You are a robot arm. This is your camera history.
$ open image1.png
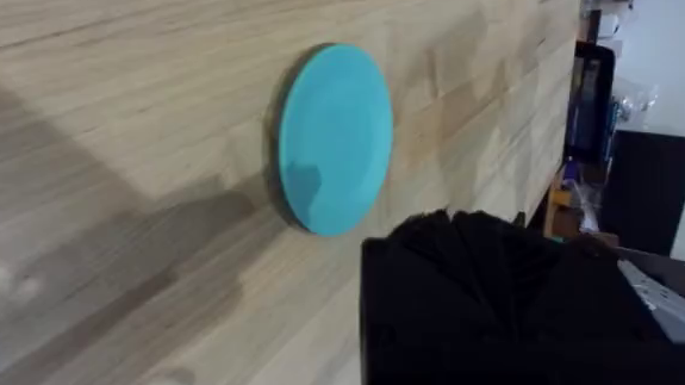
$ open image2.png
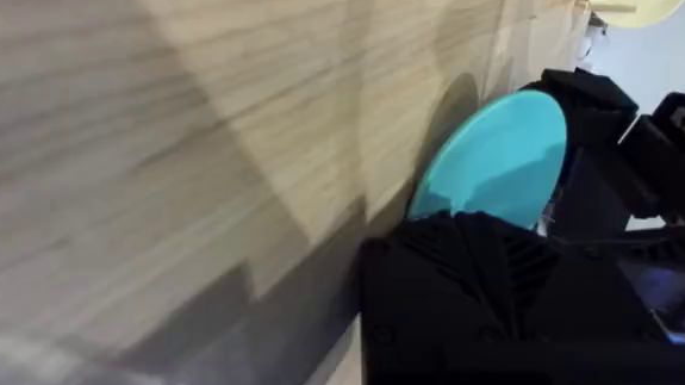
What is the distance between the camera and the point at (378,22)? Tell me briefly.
It's roughly 4.7in from the lens.

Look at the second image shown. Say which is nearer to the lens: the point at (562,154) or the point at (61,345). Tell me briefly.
Pretty sure it's the point at (61,345).

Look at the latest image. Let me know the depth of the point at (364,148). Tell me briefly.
I'd say 5.3in.

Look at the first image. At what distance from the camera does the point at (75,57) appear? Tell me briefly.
5.7in or so.

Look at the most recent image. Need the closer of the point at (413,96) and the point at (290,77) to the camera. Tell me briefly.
The point at (290,77) sits closer.

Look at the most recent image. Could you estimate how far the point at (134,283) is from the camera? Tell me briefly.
Maybe 2.9in.

